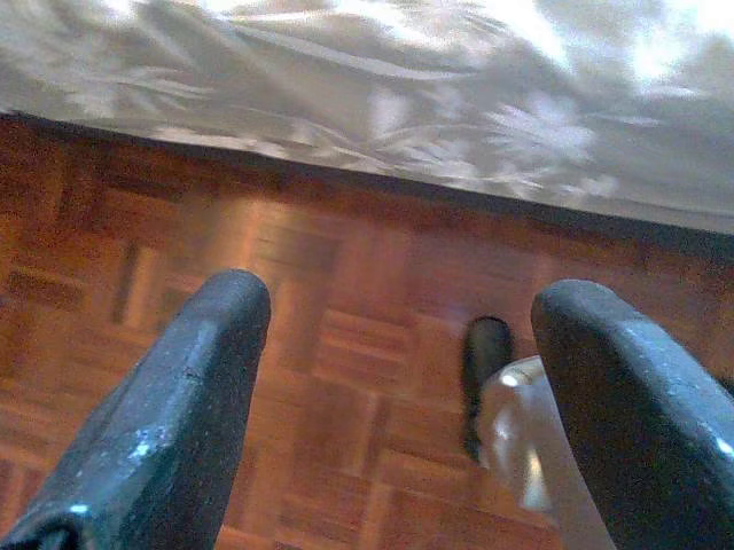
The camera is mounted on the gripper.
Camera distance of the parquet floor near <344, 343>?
0.673m
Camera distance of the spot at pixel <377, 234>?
0.664m
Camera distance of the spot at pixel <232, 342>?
0.075m
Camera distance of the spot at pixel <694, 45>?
0.254m
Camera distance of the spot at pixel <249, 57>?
0.334m
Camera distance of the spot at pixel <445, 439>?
0.668m
